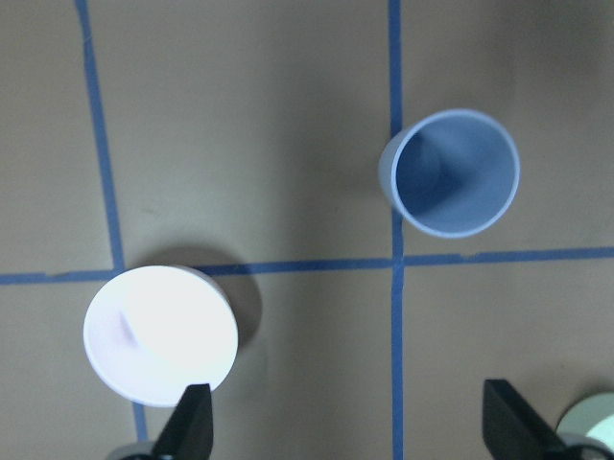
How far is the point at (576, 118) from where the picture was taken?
around 14.4 inches
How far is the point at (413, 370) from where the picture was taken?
around 16.0 inches
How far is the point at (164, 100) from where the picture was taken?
around 14.1 inches
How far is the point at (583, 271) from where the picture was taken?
around 15.4 inches
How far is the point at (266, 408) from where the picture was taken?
around 16.2 inches
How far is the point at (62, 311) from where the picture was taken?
around 15.4 inches
